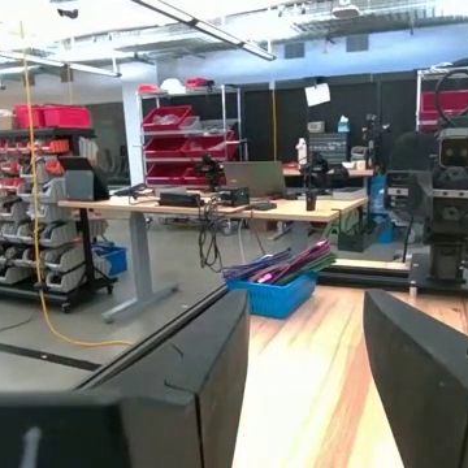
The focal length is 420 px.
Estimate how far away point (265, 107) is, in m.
5.040
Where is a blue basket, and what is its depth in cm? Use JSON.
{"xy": [274, 299], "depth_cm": 64.6}
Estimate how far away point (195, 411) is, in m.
0.057
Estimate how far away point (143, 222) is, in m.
2.873
